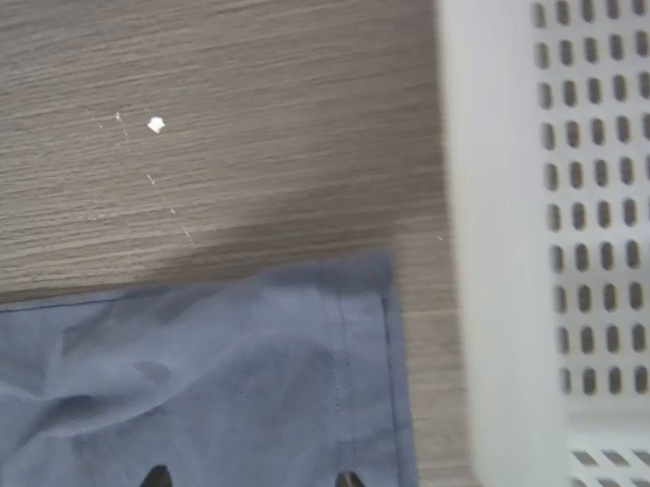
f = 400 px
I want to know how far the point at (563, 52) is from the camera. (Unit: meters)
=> About 0.190 m.
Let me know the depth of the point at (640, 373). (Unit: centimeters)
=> The camera is 18.4 cm from the point at (640, 373).
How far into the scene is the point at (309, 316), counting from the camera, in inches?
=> Somewhere near 7.2 in.
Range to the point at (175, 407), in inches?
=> That's 7.0 in.
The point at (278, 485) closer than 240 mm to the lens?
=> Yes
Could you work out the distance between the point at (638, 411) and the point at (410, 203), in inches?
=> Around 4.6 in.
